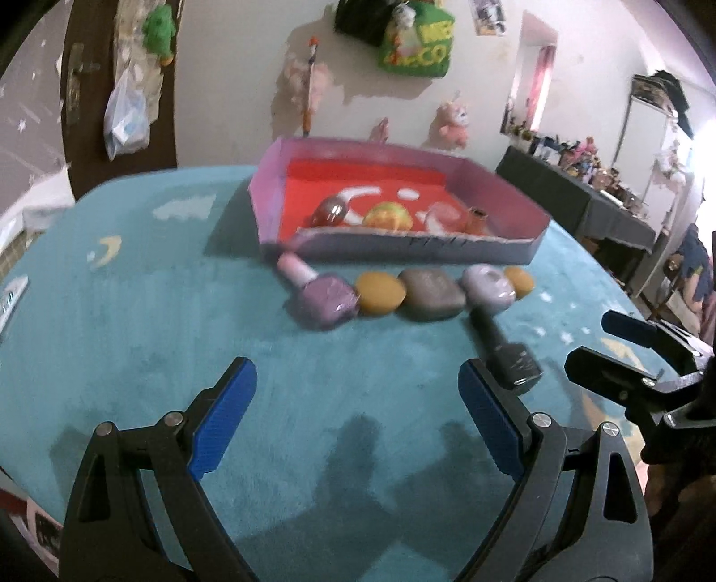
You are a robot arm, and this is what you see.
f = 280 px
A string stretched from the spot at pixel 590,248 to the spot at pixel 402,234 would measure 2064 millimetres.
From the viewpoint, the spot at pixel 590,248 is farther than the spot at pixel 402,234 by approximately 1219 millimetres.
In camera coordinates, the pink bottle seen at 319,295 has a depth of 186 millimetres.
